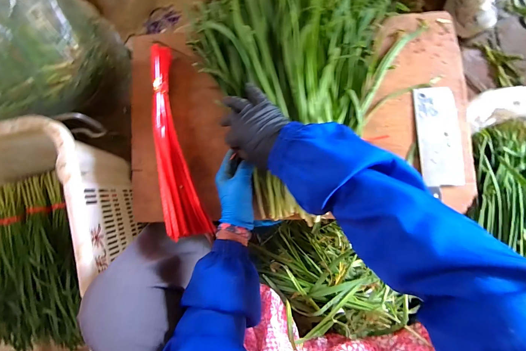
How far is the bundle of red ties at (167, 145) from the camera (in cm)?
47.1
